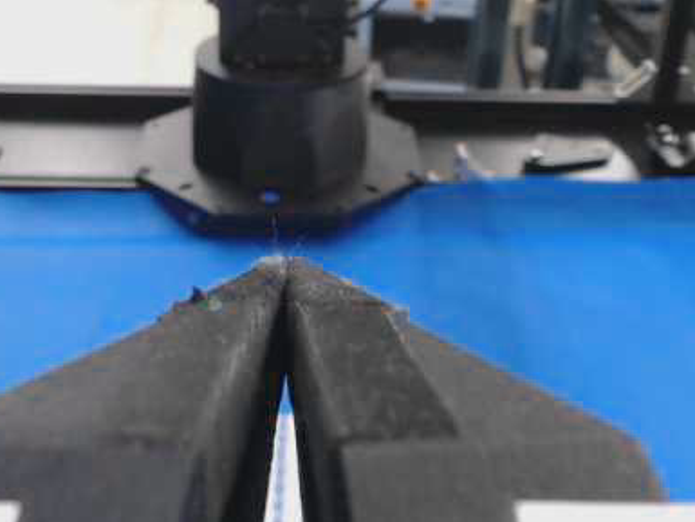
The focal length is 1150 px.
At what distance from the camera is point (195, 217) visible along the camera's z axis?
0.795 m

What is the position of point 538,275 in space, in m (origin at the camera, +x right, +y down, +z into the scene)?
(0.125, 0.009, 0.761)

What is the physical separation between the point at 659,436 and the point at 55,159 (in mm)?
824

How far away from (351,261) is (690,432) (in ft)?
2.192

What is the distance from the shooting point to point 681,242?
2.663ft

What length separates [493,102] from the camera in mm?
986

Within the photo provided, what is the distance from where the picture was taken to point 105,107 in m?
0.955

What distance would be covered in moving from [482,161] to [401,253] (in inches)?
6.85

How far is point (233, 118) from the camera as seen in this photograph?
31.45 inches

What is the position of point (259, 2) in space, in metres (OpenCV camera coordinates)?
(-0.060, -0.175, 0.773)

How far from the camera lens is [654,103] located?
981mm

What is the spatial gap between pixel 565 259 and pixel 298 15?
245 mm

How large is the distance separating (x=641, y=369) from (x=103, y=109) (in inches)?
34.78

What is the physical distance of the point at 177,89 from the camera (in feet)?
3.151

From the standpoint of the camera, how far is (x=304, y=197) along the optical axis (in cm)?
81.1

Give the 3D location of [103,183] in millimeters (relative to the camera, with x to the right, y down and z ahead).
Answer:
(-180, -57, 840)

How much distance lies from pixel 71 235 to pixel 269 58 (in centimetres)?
18.5

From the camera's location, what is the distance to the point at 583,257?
0.786m
